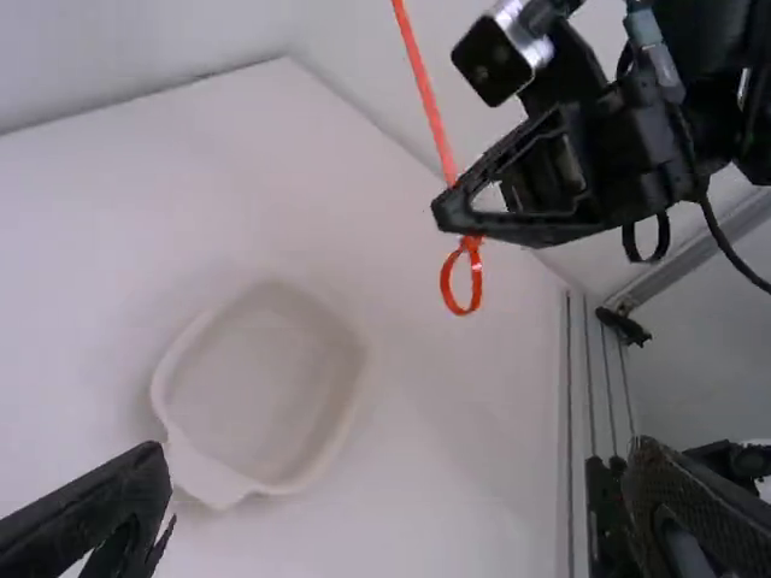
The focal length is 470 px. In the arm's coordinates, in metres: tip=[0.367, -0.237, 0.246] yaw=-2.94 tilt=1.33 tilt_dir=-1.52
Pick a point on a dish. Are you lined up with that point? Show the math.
Dish: at (163, 385)
Where the gripper would land if lowered straight down: below the picture
Error right in the picture ≈ -0.050 m
Error up in the picture ≈ 0.147 m
Picture right, in the arm's axes = (cos(yaw), sin(yaw)) = (cos(-2.94), sin(-2.94)) = (-0.980, -0.200)
Picture up, in the arm's axes = (-sin(yaw), cos(yaw)) = (0.200, -0.980)
Move = error right × picture right + error up × picture up = -0.050 × (-0.980, -0.200) + 0.147 × (0.200, -0.980) = (0.078, -0.134) m
New position = tip + move = (0.367, -0.237) + (0.078, -0.134) = (0.445, -0.371) m
Length of the move = √(0.078² + (-0.134)²) = 0.155 m
Lined up (within 0.02 m)? 0.155 ≥ 0.02, so no
